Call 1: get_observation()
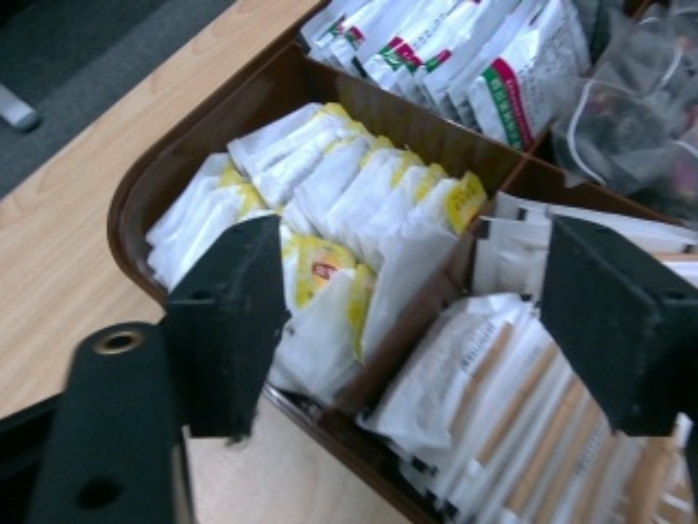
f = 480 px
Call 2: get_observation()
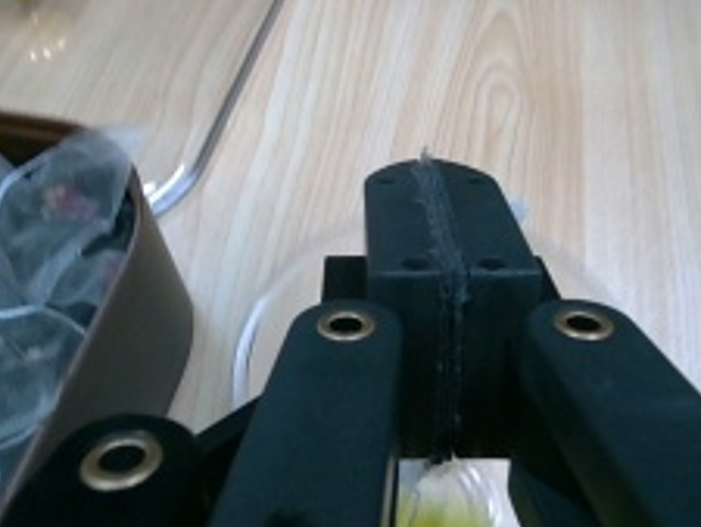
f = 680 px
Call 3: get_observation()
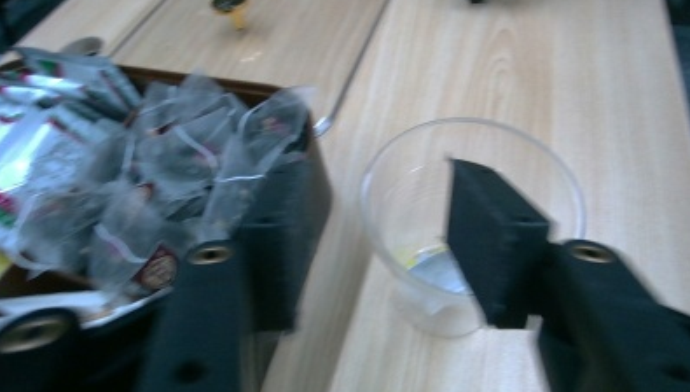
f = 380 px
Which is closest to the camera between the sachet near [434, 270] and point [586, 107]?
the sachet near [434, 270]
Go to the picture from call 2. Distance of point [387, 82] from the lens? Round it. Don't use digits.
thirty centimetres
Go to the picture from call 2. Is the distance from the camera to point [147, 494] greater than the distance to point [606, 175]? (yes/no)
no
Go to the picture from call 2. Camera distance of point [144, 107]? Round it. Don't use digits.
twenty-nine centimetres
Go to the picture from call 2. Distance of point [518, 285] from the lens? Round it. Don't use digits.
nine centimetres
